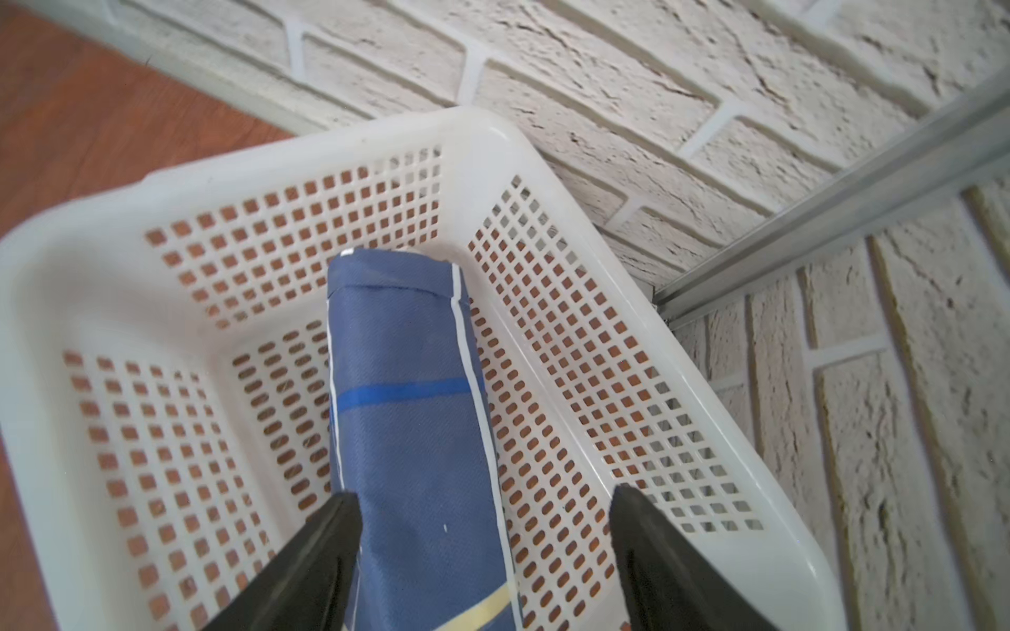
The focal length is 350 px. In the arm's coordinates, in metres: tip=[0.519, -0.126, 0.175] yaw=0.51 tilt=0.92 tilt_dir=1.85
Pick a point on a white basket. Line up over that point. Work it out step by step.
White basket: pixel (166, 404)
Where the gripper would land: (433, 499)
Gap right in the image ~ -0.139 m
Gap up in the image ~ 0.040 m
Image right, in the arm's axes = (cos(yaw), sin(yaw)) = (cos(0.51), sin(0.51)) = (0.873, 0.488)
Image up, in the arm's axes = (-sin(yaw), cos(yaw)) = (-0.488, 0.873)
Move = gap right * image right + gap up * image up = -0.139 * (0.873, 0.488) + 0.040 * (-0.488, 0.873) = (-0.141, -0.033) m
New position = tip + move = (0.519, -0.126) + (-0.141, -0.033) = (0.378, -0.159) m
Length of the move = sqrt((-0.141)**2 + (-0.033)**2) = 0.145 m
Lined up already (within 0.02 m)? 0.145 >= 0.02, so no
